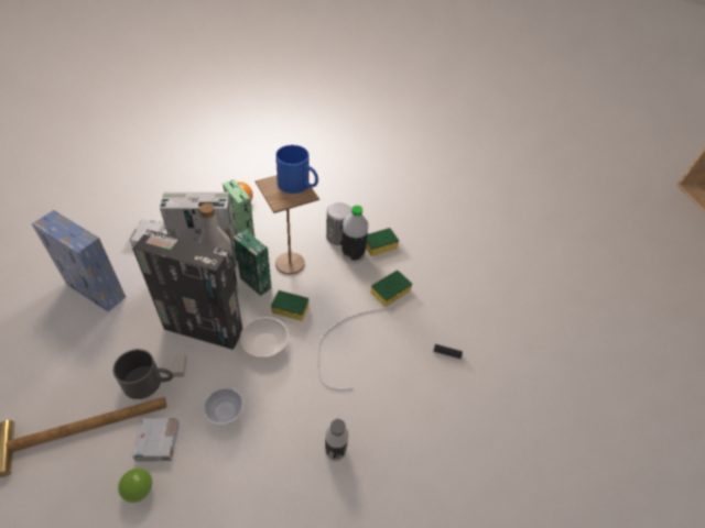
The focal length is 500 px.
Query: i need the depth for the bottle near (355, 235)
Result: 134.3 cm
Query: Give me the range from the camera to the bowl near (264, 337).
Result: 124.5 cm
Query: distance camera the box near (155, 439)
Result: 103.8 cm
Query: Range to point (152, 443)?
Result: 103.2 cm
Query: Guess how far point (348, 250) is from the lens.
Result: 139.1 cm
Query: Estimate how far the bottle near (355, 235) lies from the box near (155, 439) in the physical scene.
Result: 67.7 cm
